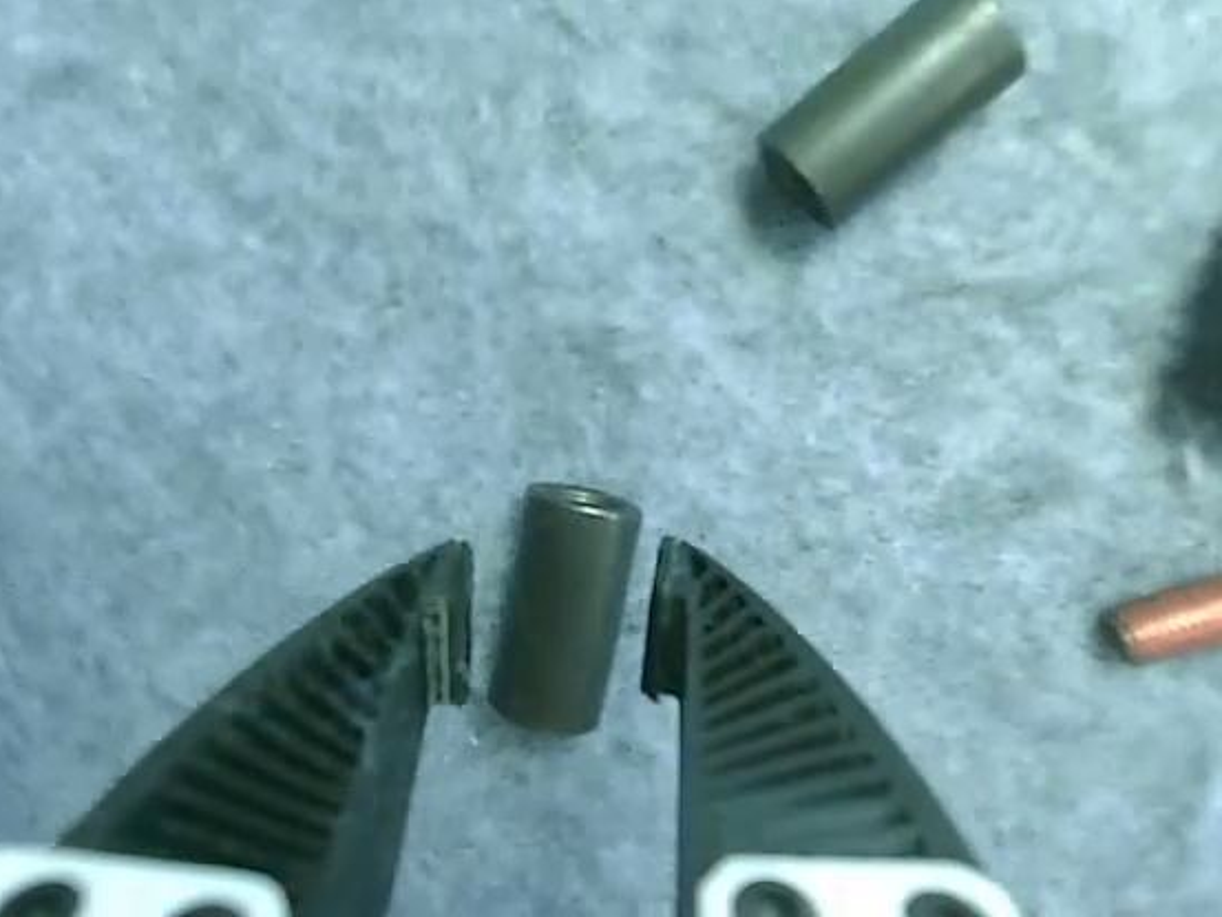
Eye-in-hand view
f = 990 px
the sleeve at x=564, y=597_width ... 1.7 cm
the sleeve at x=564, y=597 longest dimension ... 3.6 cm
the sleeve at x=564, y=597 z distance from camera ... 14.6 cm
